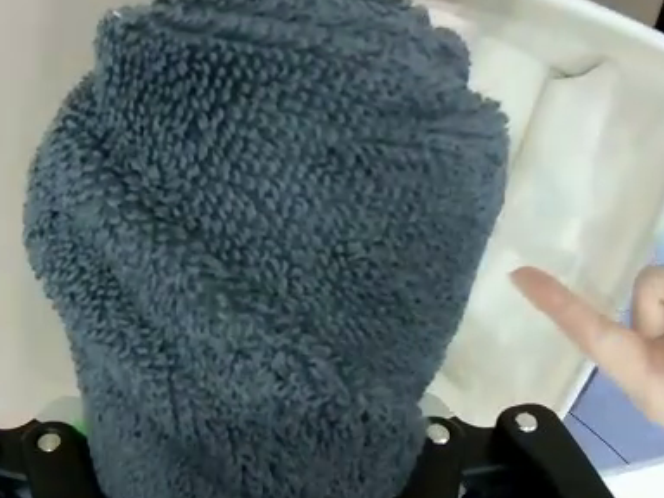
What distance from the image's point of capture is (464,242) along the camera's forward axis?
9.0cm

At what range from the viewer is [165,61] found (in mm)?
77

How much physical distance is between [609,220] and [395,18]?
0.307 m

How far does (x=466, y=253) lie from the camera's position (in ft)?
0.301

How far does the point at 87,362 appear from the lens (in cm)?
8.6

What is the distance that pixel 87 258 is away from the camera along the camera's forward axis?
83mm

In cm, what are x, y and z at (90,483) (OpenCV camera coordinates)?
(-3.8, 3.8, 9.1)

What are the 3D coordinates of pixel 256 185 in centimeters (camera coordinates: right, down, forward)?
(-0.9, -0.8, 7.9)

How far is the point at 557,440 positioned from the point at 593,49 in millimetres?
287

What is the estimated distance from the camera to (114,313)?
0.082 m

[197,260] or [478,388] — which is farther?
[478,388]

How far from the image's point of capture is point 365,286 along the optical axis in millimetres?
85

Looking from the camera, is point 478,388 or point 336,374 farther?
point 478,388

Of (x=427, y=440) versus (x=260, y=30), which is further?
(x=427, y=440)

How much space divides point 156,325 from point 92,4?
0.247 metres

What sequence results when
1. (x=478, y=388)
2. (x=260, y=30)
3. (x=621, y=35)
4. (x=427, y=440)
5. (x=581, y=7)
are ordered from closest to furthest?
(x=260, y=30), (x=427, y=440), (x=581, y=7), (x=621, y=35), (x=478, y=388)

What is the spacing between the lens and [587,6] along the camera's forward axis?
21.6 centimetres

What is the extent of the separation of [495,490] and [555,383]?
28.7 cm

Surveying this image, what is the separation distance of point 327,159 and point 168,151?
2.1 cm

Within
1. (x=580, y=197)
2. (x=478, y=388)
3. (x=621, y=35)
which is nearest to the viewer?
(x=621, y=35)

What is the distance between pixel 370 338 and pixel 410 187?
21 mm

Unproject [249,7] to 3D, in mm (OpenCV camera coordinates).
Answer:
(-11, -34, 83)

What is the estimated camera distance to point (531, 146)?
384 millimetres
